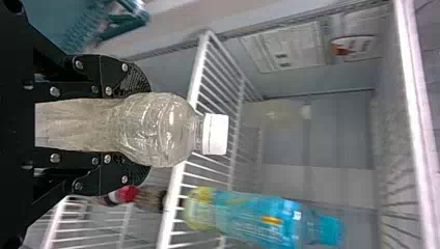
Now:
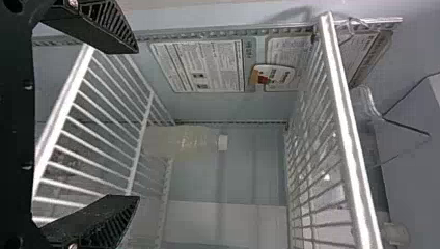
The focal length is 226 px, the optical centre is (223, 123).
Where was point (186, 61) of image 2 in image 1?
[270, 46]
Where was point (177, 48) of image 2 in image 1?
[262, 37]
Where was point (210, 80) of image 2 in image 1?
[291, 59]
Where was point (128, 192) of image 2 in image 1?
[233, 153]
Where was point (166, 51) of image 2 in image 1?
[253, 41]
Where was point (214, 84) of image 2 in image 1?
[296, 62]
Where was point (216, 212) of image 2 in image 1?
[304, 173]
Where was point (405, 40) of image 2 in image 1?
out of view
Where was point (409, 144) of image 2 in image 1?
out of view
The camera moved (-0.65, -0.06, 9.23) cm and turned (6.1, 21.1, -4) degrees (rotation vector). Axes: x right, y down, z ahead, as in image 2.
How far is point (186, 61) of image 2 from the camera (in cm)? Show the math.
In image 1: (270, 46)
Lens distortion: small
With the camera's turn undone = (270, 46) rotated by (-6.1, -21.1, 4) degrees = (190, 73)
Shift in y = 73 - 61 = 12 px
Pixels from centre = 73 - 123 = -50 px
Depth = (focal length * move down - pixels from centre * move ahead) / shift = (226 * (-0.06) - (-50) * 9.23) / 12 = (-13.56 - (-461.5)) / 12 = 447.94 / 12 = 37.3 cm
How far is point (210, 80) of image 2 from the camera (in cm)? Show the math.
In image 1: (291, 59)
Lens distortion: small
With the camera's turn undone = (291, 59) rotated by (-6.1, -21.1, 4) degrees = (208, 88)
Shift in y = 88 - 80 = 8 px, too small to triangulate
Depth by eye: about 41.2 cm
